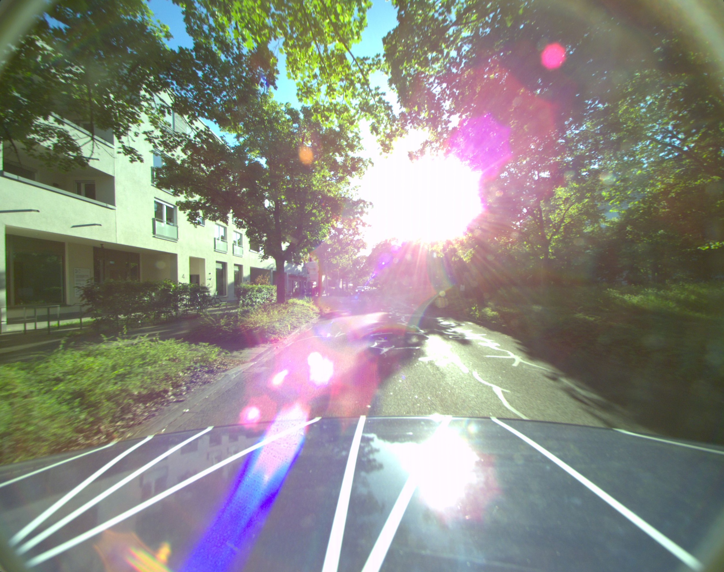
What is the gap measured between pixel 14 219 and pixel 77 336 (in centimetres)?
510

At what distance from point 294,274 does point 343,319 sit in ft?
103

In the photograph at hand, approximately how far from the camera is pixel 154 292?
947 centimetres

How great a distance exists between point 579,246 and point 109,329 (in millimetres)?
32321

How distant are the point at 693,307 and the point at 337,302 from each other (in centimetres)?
1905

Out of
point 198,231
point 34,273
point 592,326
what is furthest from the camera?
point 198,231

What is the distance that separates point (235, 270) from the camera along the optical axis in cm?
2365

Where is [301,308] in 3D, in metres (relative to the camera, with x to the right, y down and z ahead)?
(-3.08, 0.96, 12.60)

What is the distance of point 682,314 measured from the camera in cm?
890

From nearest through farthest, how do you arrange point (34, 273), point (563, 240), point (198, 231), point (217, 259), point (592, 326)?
point (592, 326) → point (34, 273) → point (198, 231) → point (217, 259) → point (563, 240)

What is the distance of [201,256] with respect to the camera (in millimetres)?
18600

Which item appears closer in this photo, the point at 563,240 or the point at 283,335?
the point at 283,335

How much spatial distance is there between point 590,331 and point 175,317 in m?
14.1

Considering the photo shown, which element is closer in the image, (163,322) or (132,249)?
(163,322)

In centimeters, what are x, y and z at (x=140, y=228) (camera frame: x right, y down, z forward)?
(-1193, -321, 1358)

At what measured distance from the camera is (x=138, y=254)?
618 inches

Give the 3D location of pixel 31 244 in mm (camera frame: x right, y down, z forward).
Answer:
(-14350, -1917, 11006)

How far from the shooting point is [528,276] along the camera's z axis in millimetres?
28439

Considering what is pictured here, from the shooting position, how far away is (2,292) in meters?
8.45

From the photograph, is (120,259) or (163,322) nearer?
(163,322)

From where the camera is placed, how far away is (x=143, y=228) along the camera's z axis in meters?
13.8

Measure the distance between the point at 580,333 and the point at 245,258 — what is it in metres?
25.9

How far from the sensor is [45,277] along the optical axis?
523 inches
